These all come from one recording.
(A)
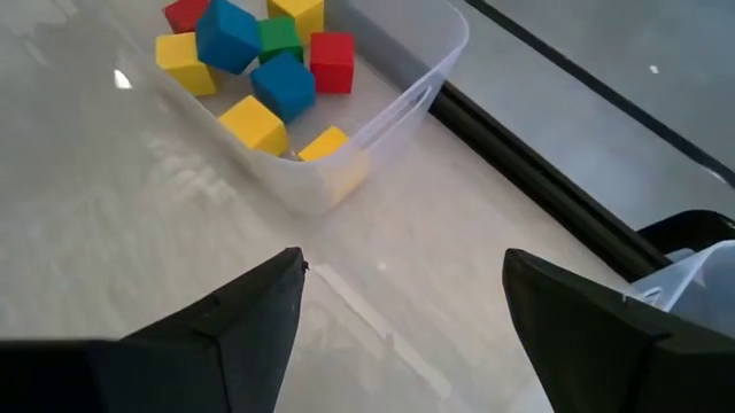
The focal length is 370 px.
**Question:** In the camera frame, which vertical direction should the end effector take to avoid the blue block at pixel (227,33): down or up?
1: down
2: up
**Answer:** 1

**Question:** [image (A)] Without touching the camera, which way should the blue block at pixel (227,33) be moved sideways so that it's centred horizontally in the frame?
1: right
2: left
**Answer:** 1

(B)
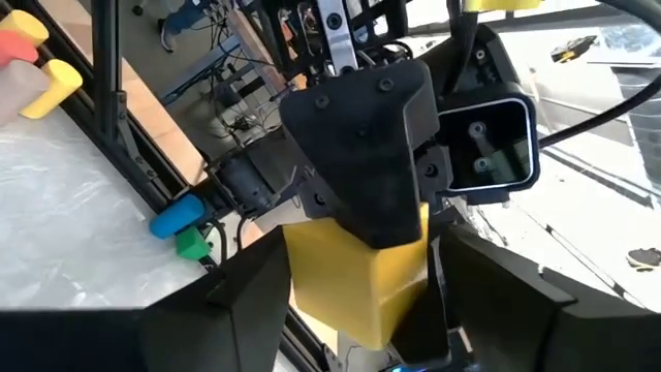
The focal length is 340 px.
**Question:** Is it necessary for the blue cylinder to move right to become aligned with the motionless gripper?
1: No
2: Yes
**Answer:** 2

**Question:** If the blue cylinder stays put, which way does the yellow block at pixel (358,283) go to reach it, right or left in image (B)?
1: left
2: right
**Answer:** 1

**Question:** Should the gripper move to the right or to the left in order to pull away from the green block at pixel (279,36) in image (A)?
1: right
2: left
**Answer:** 1

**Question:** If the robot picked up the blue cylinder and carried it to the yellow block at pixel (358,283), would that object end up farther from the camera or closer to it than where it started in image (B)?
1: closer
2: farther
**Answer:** 1

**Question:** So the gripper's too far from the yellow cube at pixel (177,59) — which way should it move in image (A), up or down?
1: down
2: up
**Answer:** 2

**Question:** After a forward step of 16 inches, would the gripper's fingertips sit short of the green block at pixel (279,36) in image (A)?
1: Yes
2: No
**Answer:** 2

